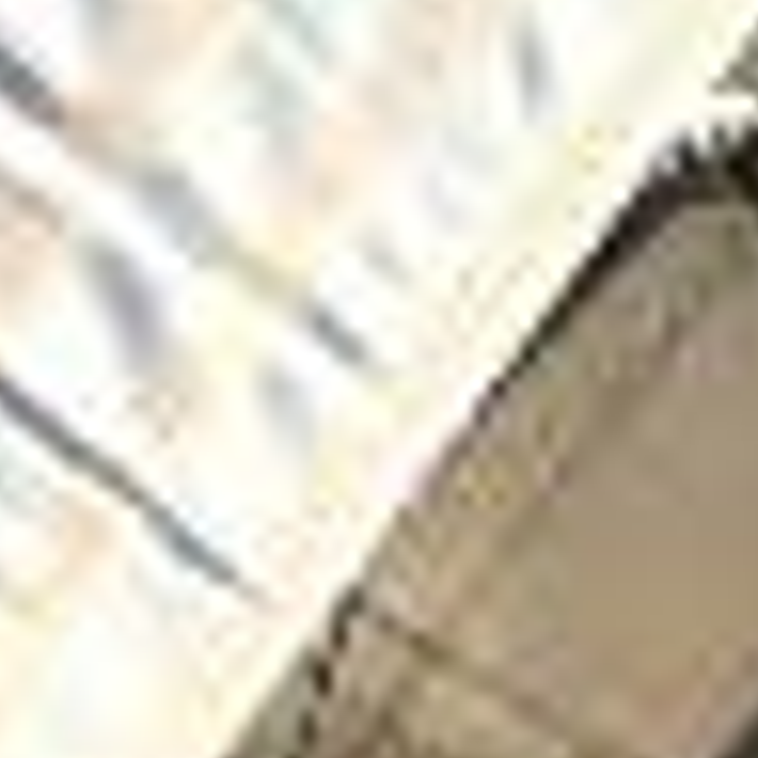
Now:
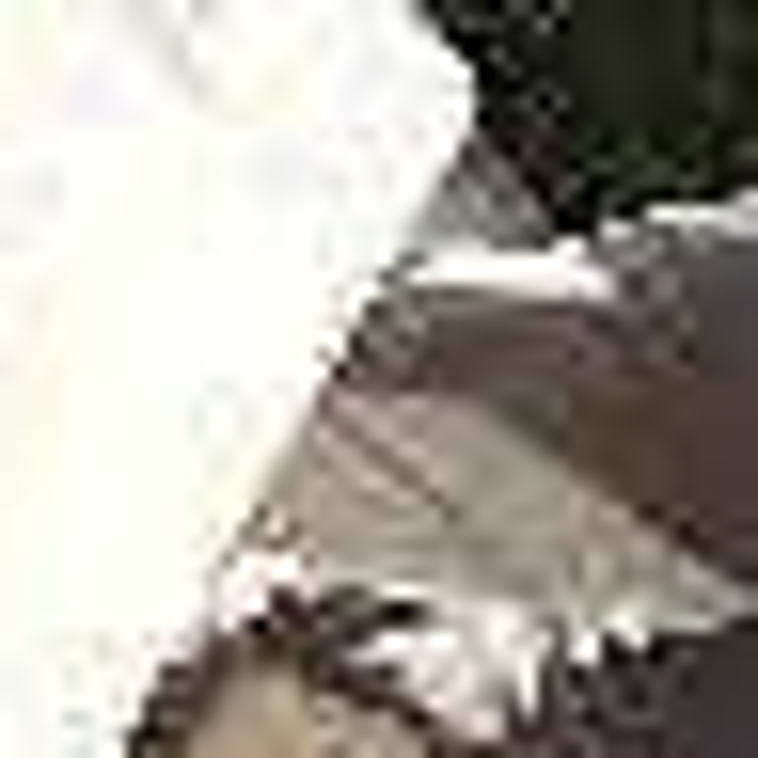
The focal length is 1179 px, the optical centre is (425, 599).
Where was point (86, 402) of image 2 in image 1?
out of view
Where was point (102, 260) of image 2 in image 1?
out of view
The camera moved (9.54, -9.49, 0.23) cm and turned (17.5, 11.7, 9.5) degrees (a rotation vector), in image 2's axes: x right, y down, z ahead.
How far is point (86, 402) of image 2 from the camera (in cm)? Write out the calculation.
Same point in image 1: out of view, so can't triangulate
Estimated depth ≈ 37.3 cm
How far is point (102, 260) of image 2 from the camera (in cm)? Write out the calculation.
Same point in image 1: out of view, so can't triangulate
Estimated depth ≈ 36.9 cm
